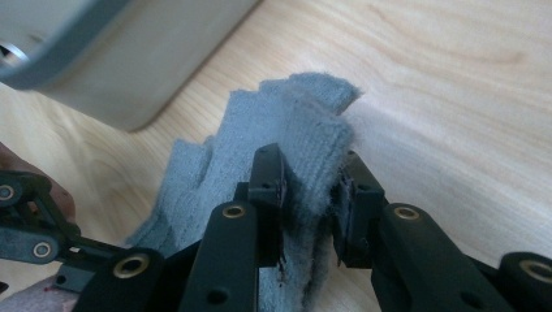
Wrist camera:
estimated depth of the spot at column 176, row 66 = 21.4cm.
the spot at column 534, row 43 range from camera = 15.1cm.
shallower of the spot at column 203, row 154 and the spot at column 430, row 202 = The spot at column 430, row 202.
measured depth of the spot at column 30, row 251 = 9.3cm.
spatial distance the spot at column 173, row 186 to the spot at column 176, row 66 = 10.0cm.
the spot at column 266, row 228 depth from viewpoint = 7.8cm.
